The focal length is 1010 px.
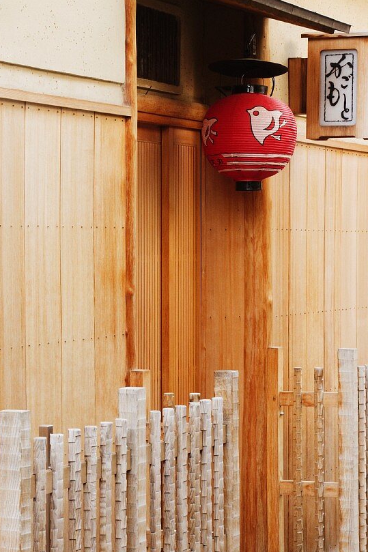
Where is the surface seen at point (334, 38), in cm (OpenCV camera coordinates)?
(108, -171, 733)

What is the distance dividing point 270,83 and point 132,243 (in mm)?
2247

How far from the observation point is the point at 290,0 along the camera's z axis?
24.8 feet

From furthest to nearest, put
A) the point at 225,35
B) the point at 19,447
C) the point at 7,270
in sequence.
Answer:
1. the point at 225,35
2. the point at 7,270
3. the point at 19,447

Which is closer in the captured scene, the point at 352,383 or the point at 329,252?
the point at 352,383

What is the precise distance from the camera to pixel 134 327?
5.73 meters

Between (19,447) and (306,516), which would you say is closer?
(19,447)

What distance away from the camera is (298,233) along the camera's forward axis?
7634mm

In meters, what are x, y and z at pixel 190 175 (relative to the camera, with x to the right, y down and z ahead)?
(0.04, -0.72, 7.26)

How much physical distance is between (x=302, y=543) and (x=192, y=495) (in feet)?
4.90

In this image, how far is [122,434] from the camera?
14.6 feet

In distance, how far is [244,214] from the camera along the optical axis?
7126mm

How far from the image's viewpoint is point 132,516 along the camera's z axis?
4535mm

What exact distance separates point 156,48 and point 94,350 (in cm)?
242

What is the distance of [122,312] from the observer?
5.70 meters

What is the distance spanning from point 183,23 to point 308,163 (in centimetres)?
149

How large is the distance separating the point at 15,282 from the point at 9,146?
2.18ft

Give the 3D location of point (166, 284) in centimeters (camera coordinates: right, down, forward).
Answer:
(-12, 6, 708)

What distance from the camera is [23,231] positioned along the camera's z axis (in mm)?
5016

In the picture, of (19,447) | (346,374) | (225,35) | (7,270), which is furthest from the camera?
(225,35)

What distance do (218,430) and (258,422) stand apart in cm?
175

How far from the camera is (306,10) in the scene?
6.84 metres

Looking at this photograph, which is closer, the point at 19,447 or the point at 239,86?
the point at 19,447
